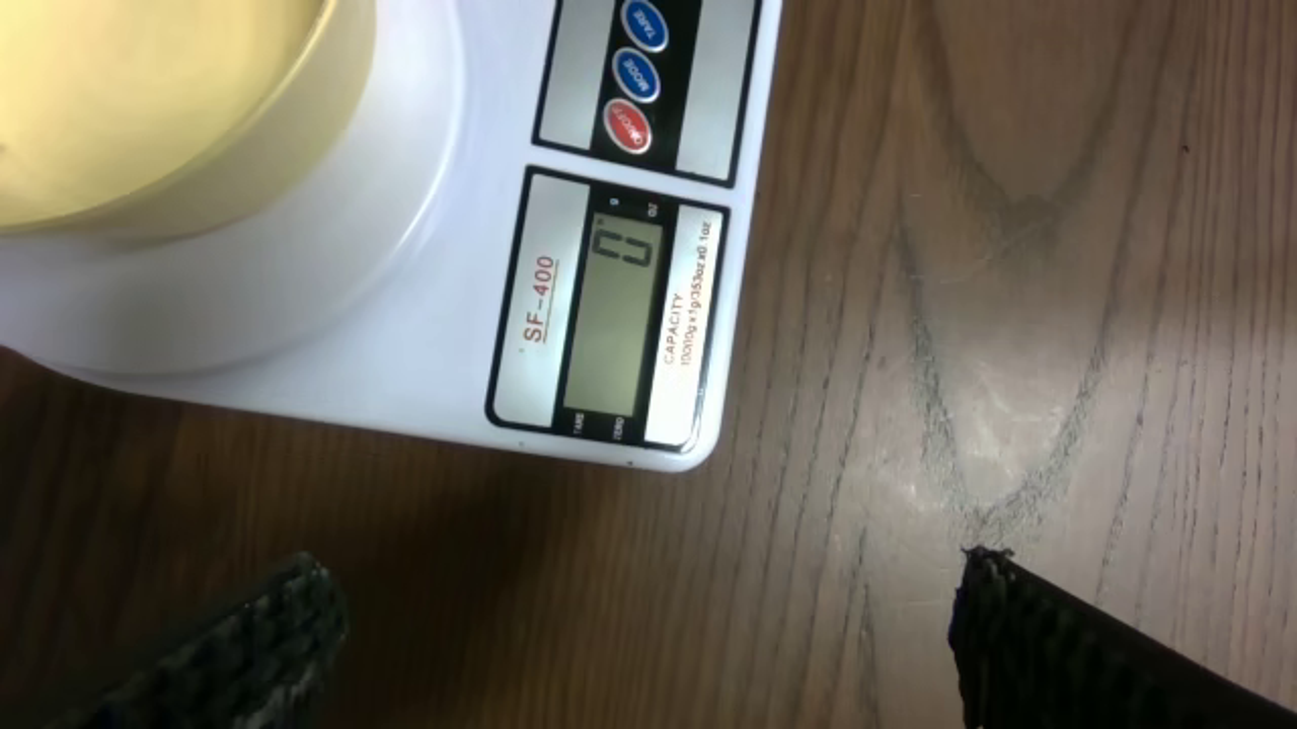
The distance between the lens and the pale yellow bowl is 0.151 m.
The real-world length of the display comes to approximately 0.051 m.
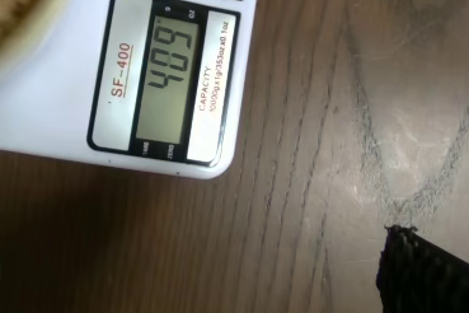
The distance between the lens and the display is 0.175 m.
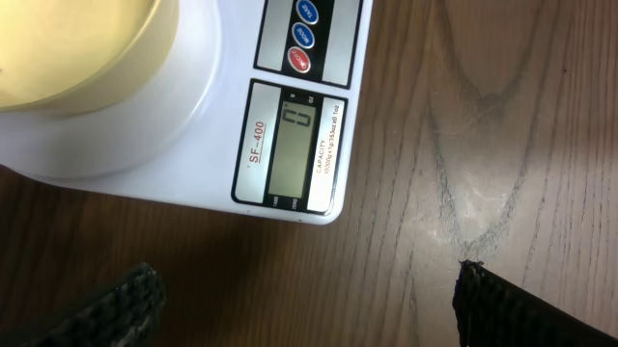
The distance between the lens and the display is 0.175 m.
